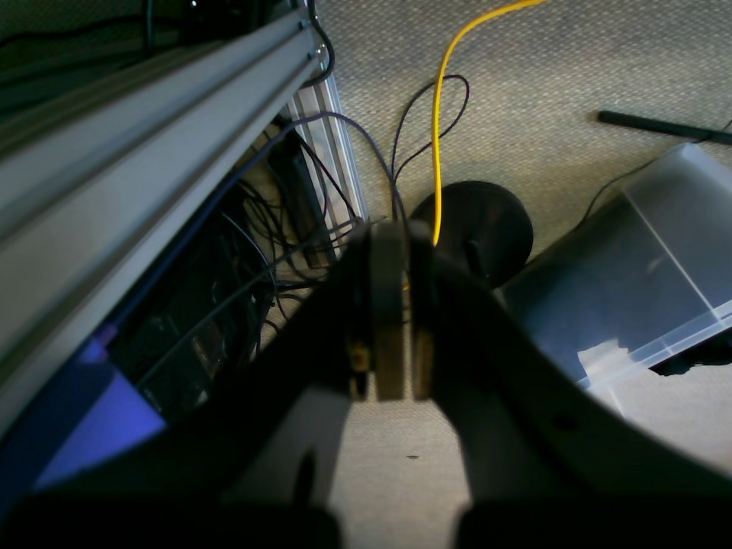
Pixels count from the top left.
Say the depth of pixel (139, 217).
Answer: 19.5 cm.
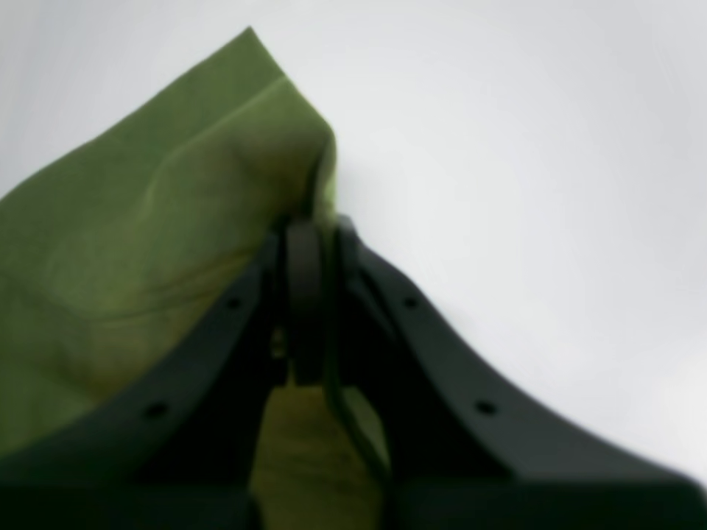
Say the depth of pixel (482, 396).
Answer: 6.1 cm.
